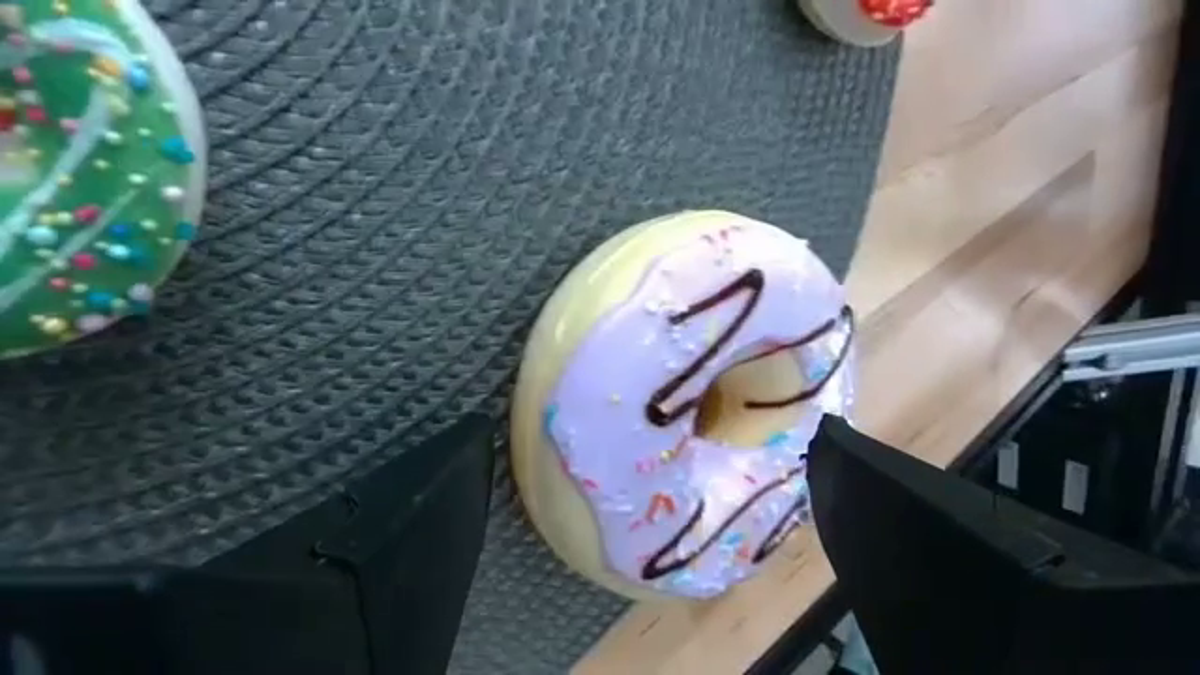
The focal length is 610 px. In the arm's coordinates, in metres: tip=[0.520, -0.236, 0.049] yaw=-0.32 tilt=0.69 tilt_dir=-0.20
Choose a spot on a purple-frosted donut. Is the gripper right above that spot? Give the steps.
Purple-frosted donut: at (692, 402)
Where the gripper would land: (648, 443)
Offset right in the image ≈ 0.010 m
Offset up in the image ≈ 0.005 m
Image right, in the arm's axes = (cos(yaw), sin(yaw)) = (cos(-0.32), sin(-0.32)) = (0.949, -0.315)
Image up, in the arm's axes = (-sin(yaw), cos(yaw)) = (0.315, 0.949)
Move = offset right × image right + offset up × image up = 0.010 × (0.949, -0.315) + 0.005 × (0.315, 0.949) = (0.011, 0.002) m
New position = tip + move = (0.520, -0.236) + (0.011, 0.002) = (0.531, -0.234) m
Length of the move = √(0.011² + 0.002²) = 0.011 m
Lined up (within 0.02 m)? 0.011 < 0.02, so yes
